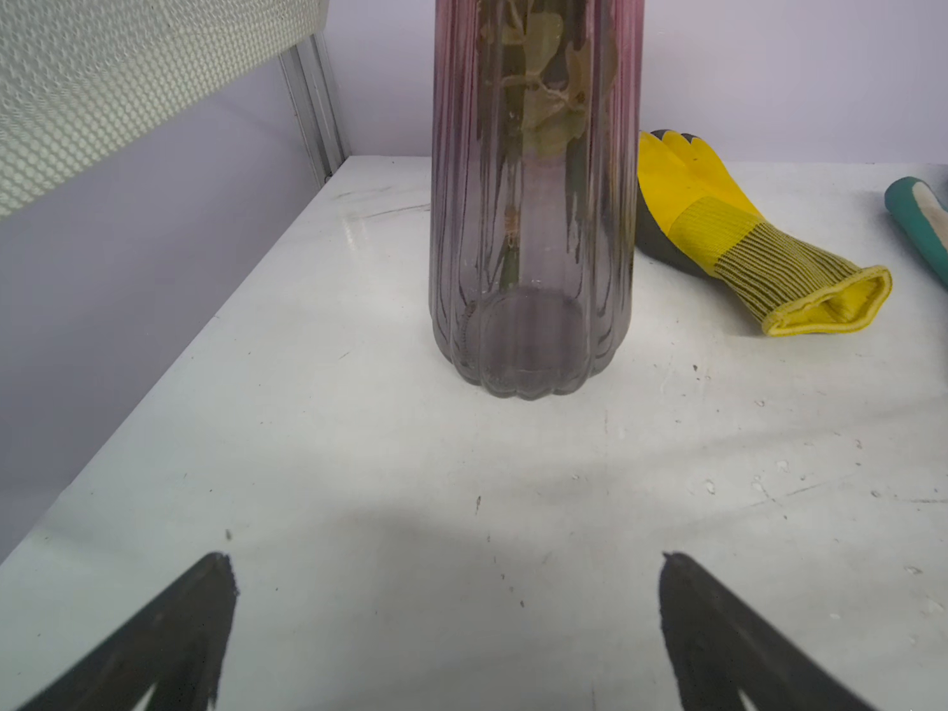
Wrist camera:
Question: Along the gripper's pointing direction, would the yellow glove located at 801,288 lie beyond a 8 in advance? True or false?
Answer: false

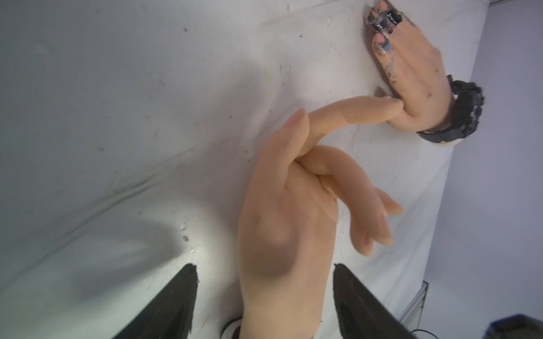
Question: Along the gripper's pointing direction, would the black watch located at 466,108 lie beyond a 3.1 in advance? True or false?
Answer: true

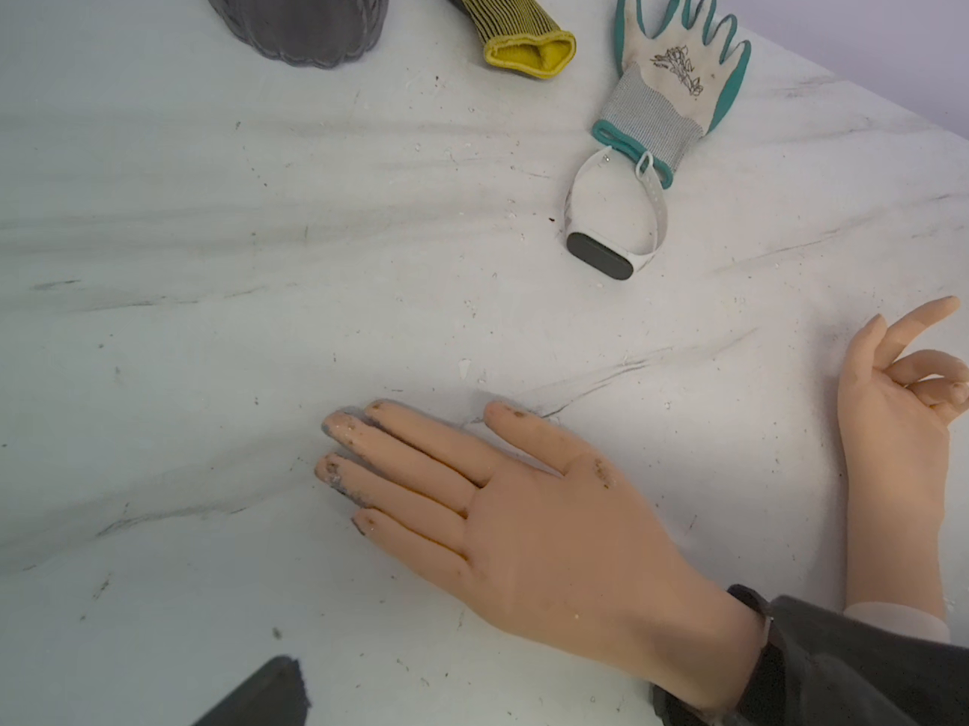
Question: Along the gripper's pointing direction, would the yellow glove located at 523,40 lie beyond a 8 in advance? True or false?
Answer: true

